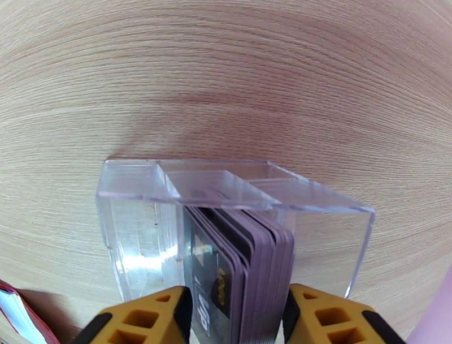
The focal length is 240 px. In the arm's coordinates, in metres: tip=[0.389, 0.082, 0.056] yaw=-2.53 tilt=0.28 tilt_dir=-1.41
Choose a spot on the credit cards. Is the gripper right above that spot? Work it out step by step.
Credit cards: at (248, 266)
Spot straight below the gripper: (240, 296)
Offset right in the image ≈ 0.001 m
Offset up in the image ≈ 0.029 m
Image right, in the arm's axes = (cos(yaw), sin(yaw)) = (cos(-2.53), sin(-2.53)) = (-0.819, -0.574)
Image up, in the arm's axes = (-sin(yaw), cos(yaw)) = (0.574, -0.819)
Move = offset right * image right + offset up * image up = 0.001 * (-0.819, -0.574) + 0.029 * (0.574, -0.819) = (0.016, -0.024) m
Target = tip + move = (0.389, 0.082) + (0.016, -0.024) = (0.405, 0.058) m
Distance to move = sqrt(0.016^2 + (-0.024)^2) = 0.029 m
Lined up (within 0.02 m)? 0.029 >= 0.02, so no
